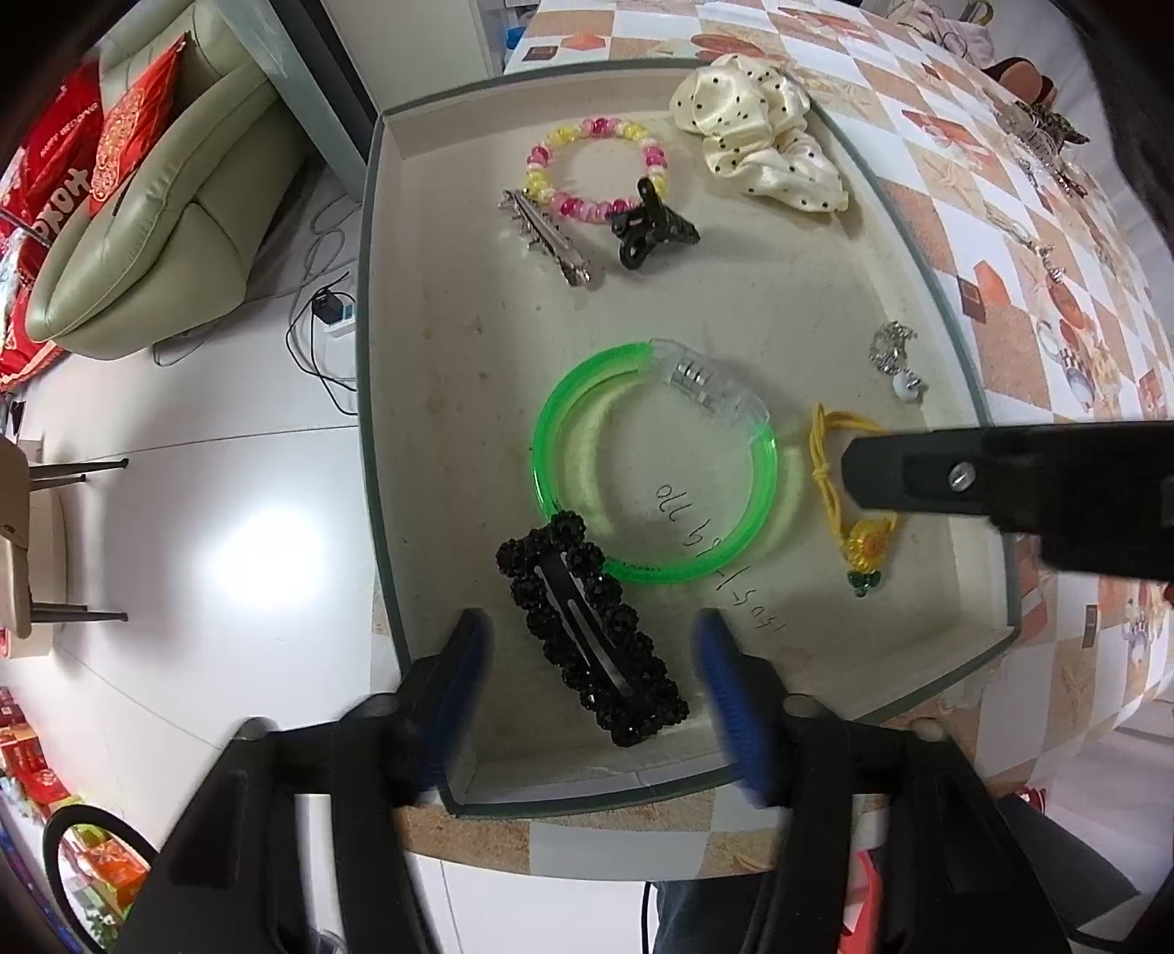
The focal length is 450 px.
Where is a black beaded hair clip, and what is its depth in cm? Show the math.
Location: (629, 690)
Opposite edges: (546, 658), (633, 608)
Size in pixels = √((633 − 546)² + (658 − 608)²) = 100 px
Real size ≈ 3.0 cm
Distance = focal length × real size ÷ size in pixels = 450 × 3.0 ÷ 100 = 13.5 cm
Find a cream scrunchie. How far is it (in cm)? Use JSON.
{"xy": [743, 157], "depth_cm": 14.0}
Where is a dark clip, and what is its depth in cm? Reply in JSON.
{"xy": [650, 223], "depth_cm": 14.2}
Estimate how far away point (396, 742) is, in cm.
6.8
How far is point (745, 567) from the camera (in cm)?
14.5
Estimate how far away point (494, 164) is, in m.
0.169
